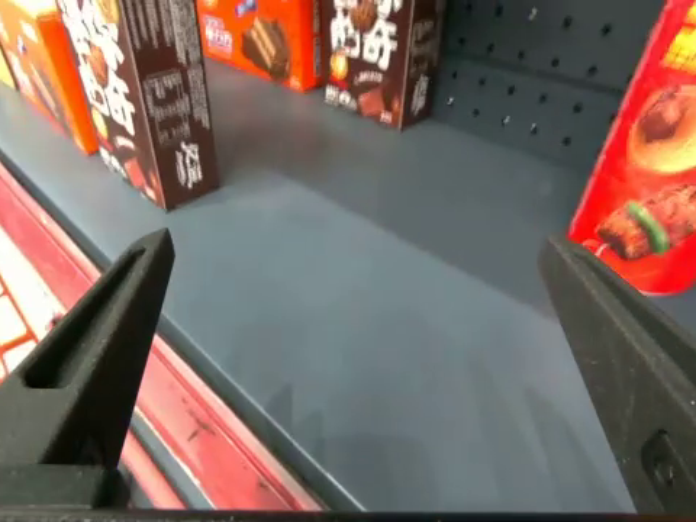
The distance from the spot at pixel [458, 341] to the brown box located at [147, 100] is 215 mm.
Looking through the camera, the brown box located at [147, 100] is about 266 mm away.
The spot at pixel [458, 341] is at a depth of 218 mm.
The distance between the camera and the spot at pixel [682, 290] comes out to 255 mm.
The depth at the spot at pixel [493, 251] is 268 mm.
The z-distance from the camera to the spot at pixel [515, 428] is 184 mm.
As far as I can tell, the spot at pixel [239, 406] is 193 mm from the camera.
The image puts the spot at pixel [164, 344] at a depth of 211 mm.
